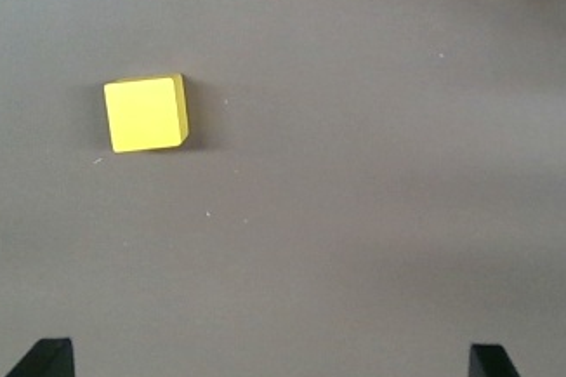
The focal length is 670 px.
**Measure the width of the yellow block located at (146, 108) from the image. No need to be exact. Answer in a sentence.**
In reality, the yellow block located at (146, 108) is 53 mm wide.

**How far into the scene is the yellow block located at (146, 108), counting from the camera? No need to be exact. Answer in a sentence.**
As far as I can tell, the yellow block located at (146, 108) is 475 mm from the camera.

